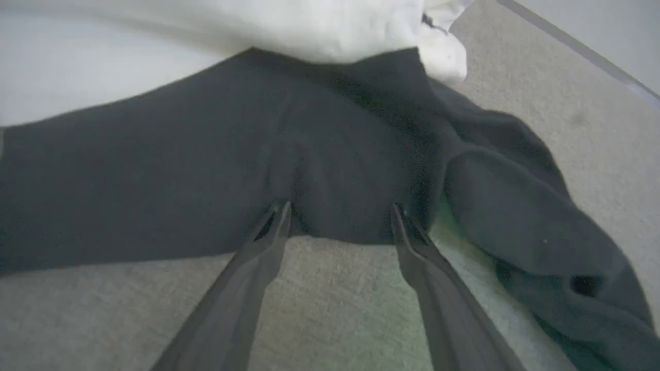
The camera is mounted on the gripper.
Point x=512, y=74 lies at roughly 15.6 cm from the camera.
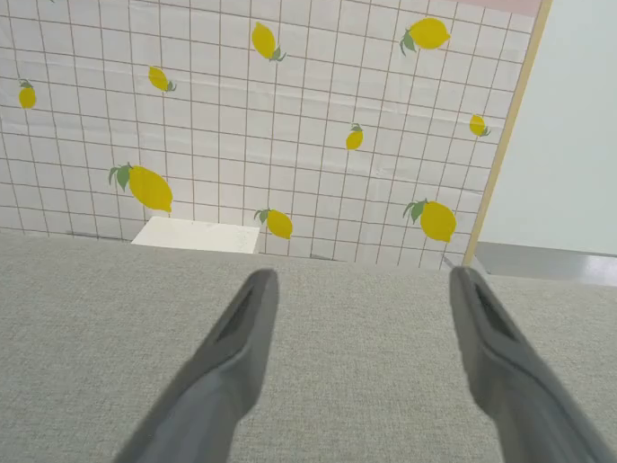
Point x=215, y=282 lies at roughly 37.0 cm from the camera.
